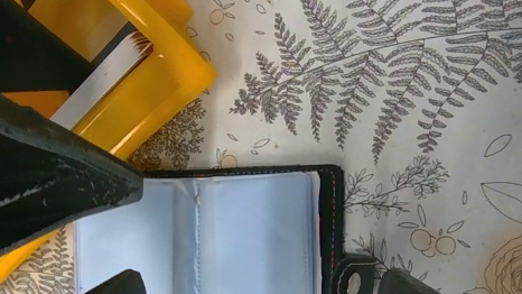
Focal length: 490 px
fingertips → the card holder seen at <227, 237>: 10.0 cm
